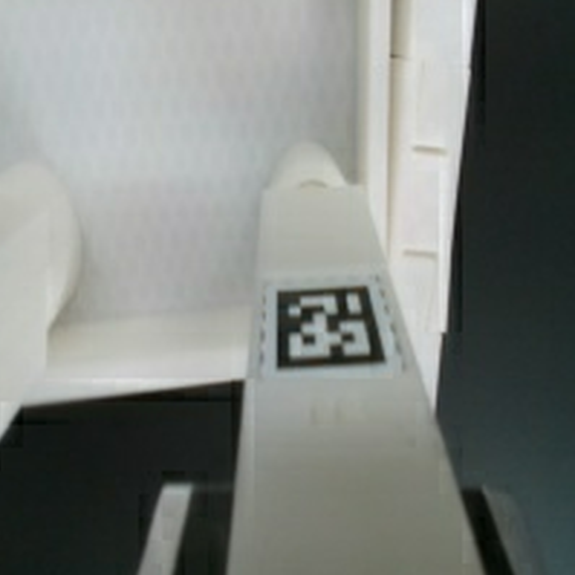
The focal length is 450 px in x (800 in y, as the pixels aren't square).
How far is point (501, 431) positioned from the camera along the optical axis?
19.9 centimetres

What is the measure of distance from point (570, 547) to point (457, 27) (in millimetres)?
156

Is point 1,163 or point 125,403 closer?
point 1,163

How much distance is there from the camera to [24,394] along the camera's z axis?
0.139m

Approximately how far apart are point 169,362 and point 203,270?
28mm

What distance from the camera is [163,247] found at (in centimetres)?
17.9

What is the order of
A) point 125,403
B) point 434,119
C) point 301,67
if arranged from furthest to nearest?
1. point 125,403
2. point 301,67
3. point 434,119

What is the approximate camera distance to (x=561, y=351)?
194 millimetres

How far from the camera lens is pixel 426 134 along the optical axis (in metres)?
0.147

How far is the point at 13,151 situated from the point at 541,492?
233 mm

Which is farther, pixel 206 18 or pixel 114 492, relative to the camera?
pixel 114 492

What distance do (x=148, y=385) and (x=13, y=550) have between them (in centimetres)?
9.2

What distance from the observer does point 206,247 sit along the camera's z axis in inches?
7.06

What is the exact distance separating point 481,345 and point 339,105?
0.277 ft

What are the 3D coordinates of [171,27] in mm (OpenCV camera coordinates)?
(-41, -52, 165)

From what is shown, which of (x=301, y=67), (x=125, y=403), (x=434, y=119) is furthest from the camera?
(x=125, y=403)

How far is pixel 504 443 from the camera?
20.0 centimetres

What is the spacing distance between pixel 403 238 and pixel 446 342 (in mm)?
52

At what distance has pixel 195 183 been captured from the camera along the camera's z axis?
0.175 metres

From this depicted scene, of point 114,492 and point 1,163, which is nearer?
point 1,163

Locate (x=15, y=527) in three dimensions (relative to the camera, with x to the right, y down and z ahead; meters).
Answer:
(-0.116, 0.058, 0.200)

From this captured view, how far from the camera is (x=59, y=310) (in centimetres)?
16.4

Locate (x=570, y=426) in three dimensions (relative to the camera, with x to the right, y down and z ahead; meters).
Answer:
(0.126, 0.035, 0.200)
